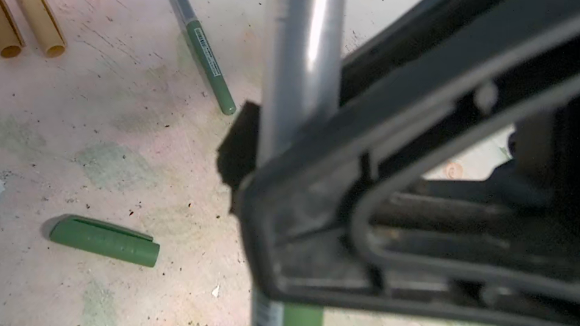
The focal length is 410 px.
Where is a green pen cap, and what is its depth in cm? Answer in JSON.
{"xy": [106, 239], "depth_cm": 23.5}
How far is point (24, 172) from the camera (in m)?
0.24
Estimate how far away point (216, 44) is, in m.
0.35
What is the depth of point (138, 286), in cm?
24.0
